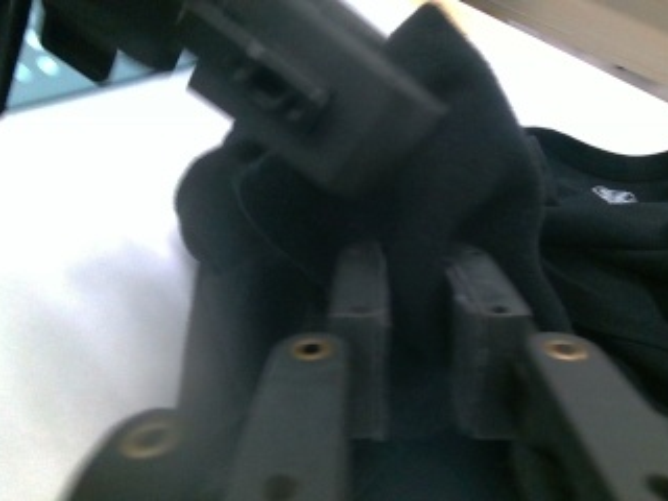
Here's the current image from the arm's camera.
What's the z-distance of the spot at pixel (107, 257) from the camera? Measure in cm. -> approximately 22.0 cm
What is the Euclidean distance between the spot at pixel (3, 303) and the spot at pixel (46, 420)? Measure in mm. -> approximately 63 mm
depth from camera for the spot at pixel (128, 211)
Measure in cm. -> approximately 24.0 cm
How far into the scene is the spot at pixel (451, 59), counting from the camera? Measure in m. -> approximately 0.091 m
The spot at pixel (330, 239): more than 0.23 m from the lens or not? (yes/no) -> no
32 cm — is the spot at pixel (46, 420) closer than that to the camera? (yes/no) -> yes
